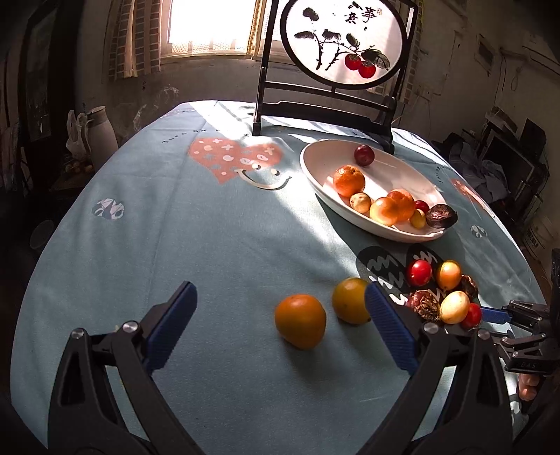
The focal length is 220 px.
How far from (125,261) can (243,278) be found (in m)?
0.12

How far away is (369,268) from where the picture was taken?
21.6 centimetres

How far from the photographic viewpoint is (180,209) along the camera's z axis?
226 millimetres

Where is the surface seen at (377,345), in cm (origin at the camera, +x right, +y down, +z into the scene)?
(8.5, 10.8, 15.1)

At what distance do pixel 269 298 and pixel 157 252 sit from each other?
0.12 meters

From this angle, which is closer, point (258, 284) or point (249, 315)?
point (249, 315)

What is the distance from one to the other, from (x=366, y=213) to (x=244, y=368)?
22.2cm

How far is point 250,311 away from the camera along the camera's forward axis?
16.3 cm

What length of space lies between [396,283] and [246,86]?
107.6 centimetres

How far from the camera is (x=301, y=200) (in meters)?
0.28

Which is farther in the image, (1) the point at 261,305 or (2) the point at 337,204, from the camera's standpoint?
(2) the point at 337,204

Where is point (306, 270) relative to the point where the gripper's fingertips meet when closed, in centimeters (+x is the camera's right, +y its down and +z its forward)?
(2.5, 1.1, 7.0)

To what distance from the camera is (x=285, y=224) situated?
0.24 m

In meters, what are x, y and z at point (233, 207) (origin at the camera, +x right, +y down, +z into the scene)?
(-0.053, -0.017, 0.245)

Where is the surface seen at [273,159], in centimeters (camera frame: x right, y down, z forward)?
(-1.0, -10.2, 34.4)

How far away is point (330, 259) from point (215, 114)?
47.2 cm

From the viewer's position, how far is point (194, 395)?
104mm

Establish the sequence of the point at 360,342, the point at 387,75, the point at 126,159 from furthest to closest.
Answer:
the point at 387,75, the point at 126,159, the point at 360,342

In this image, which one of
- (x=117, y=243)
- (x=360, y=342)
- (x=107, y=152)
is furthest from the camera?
(x=107, y=152)

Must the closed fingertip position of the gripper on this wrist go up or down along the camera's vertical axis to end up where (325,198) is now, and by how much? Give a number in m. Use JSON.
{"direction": "up", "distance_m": 0.061}

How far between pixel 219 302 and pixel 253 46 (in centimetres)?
108.6

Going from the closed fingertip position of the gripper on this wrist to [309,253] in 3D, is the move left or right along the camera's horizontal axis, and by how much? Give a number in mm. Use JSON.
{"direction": "right", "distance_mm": 30}

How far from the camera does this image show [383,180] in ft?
1.16

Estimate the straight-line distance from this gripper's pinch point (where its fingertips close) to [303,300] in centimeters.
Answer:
3.2

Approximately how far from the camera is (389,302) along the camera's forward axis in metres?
0.09

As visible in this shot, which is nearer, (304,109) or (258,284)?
(258,284)

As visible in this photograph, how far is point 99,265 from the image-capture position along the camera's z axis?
0.15 meters
